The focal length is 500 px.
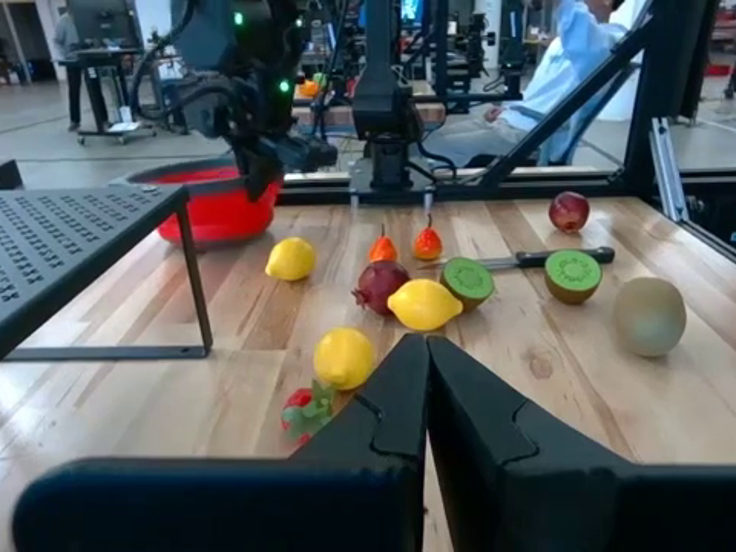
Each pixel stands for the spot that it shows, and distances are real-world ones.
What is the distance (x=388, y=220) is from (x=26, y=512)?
0.647 meters

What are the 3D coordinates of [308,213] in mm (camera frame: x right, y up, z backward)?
(-83, 88, -706)

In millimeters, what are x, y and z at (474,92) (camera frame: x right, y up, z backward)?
(466, 800, -2159)

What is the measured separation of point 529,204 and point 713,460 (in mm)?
472

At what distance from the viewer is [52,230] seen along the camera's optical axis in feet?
0.950

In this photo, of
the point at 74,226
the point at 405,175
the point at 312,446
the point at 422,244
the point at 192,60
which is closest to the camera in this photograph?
the point at 312,446

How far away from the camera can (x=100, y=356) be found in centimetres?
41.1

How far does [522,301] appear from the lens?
1.516 feet

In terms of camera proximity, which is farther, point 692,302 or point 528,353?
point 692,302

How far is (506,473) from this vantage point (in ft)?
0.186

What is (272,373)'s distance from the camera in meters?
0.382

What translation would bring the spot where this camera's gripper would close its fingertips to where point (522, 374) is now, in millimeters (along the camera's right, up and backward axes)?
(101, -53, -255)

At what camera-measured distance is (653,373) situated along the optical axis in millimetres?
359

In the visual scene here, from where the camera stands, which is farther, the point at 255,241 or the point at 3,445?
the point at 255,241

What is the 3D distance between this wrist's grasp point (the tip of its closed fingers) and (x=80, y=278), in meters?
0.203

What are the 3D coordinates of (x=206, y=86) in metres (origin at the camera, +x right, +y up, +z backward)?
(-0.143, 0.168, -0.444)

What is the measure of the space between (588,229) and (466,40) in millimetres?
1896

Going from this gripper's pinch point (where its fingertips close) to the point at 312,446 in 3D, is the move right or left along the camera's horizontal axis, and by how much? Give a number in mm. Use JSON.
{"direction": "left", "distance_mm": 20}

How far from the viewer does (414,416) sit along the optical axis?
0.226 feet

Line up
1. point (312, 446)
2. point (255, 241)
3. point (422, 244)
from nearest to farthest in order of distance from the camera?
point (312, 446)
point (422, 244)
point (255, 241)

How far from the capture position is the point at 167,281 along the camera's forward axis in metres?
0.532

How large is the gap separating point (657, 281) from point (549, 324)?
3.55 inches

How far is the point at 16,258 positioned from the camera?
255mm

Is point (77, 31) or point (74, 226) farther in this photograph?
point (77, 31)

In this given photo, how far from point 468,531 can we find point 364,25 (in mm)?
678

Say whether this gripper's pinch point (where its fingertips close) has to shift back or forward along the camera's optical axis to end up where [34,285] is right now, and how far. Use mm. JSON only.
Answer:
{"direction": "forward", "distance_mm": 117}

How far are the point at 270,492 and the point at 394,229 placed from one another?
615 millimetres
